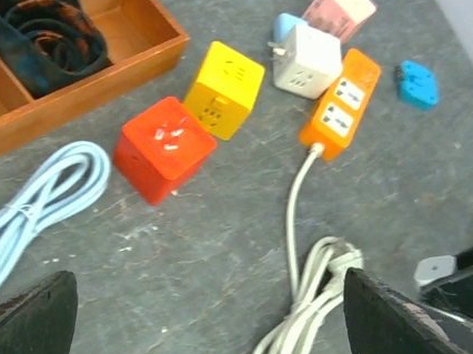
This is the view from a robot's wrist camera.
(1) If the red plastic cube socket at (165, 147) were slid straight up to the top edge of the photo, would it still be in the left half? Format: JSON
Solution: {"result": "yes"}
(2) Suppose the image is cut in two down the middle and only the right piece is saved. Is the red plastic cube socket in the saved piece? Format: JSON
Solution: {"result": "no"}
